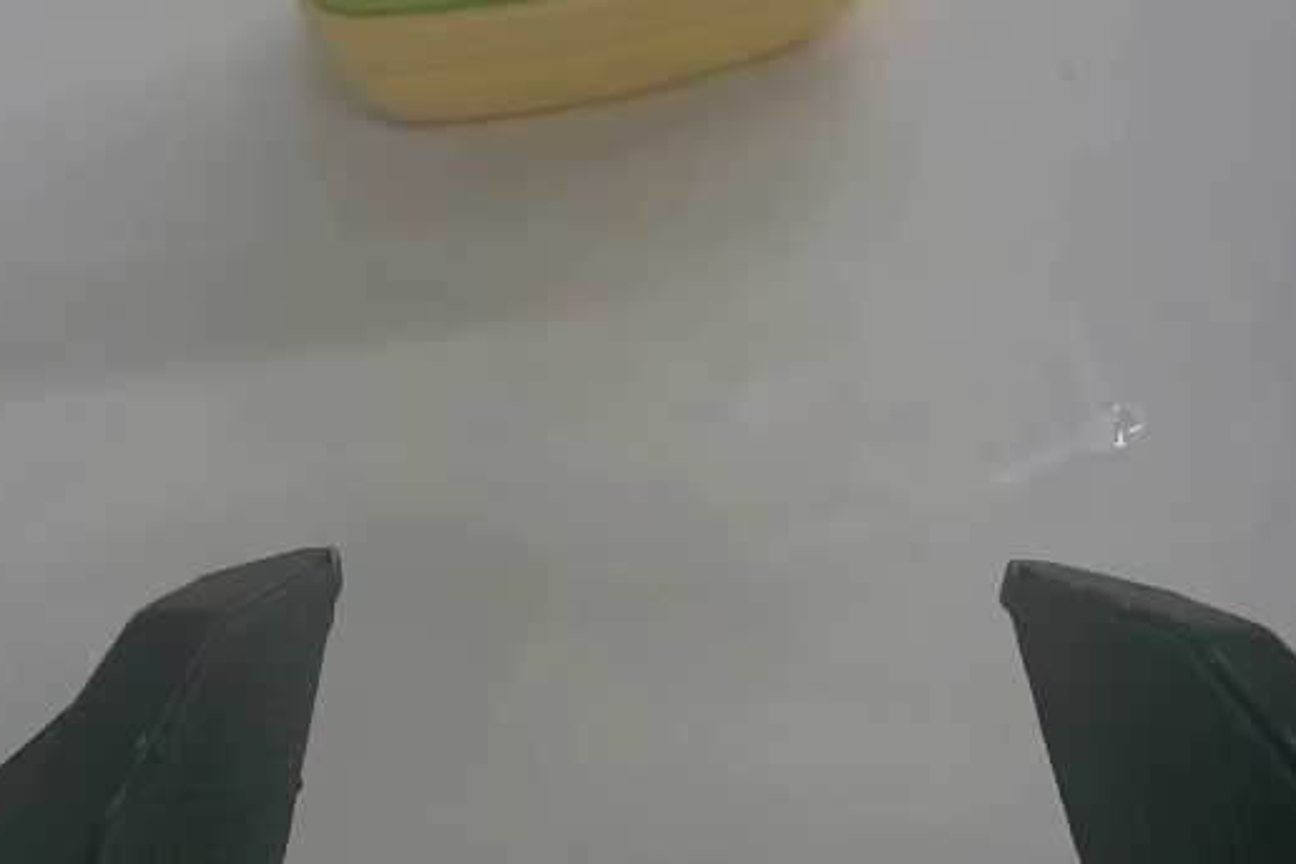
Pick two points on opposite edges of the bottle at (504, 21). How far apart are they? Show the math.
Real size: about 12.3 cm
Edge pixels: (310, 21), (830, 21)
Size in pixels = 830 - 310 = 520 px
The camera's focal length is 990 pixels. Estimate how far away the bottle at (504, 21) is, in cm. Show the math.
Depth = focal length * real size / size in pixels = 990 * 12.3 / 520 = 23.4 cm
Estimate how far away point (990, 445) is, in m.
0.216
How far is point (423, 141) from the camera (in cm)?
26.3
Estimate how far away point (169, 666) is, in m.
0.068
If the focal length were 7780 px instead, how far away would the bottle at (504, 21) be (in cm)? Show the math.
Depth = focal length * real size / size in pixels = 7780 * 12.3 / 520 = 184.0 cm
